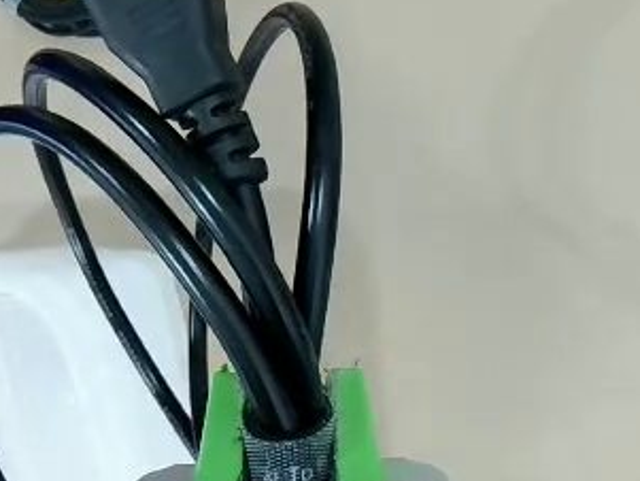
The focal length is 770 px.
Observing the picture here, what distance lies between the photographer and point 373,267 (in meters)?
0.383

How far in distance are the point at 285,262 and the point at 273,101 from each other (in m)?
0.083

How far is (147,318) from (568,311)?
211 mm

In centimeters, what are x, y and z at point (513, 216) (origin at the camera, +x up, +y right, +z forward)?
(1.1, 9.0, 35.2)

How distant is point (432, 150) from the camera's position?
14.03 inches

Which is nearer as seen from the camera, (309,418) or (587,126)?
(309,418)

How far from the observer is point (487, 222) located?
35.7 centimetres

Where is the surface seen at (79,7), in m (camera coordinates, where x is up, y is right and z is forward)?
(0.124, -0.127, 0.384)

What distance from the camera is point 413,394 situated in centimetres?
39.4

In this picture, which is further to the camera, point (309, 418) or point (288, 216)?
point (288, 216)

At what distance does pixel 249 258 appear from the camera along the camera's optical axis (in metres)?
0.122

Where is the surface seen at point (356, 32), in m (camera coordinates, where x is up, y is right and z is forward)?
(0.098, 0.017, 0.355)

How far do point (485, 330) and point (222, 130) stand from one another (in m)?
0.276

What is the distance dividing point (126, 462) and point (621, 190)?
0.848 ft

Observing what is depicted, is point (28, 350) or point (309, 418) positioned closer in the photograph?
point (309, 418)

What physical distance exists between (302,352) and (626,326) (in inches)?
10.52

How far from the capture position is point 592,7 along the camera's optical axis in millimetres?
314

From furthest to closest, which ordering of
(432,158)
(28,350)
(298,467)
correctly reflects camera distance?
1. (28,350)
2. (432,158)
3. (298,467)

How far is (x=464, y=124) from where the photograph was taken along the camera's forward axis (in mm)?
348

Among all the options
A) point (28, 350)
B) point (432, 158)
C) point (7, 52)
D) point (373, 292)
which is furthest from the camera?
point (28, 350)

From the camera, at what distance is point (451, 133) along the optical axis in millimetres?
351

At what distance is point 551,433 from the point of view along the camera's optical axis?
1.226 feet

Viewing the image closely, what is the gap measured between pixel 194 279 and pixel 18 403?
1.378 ft
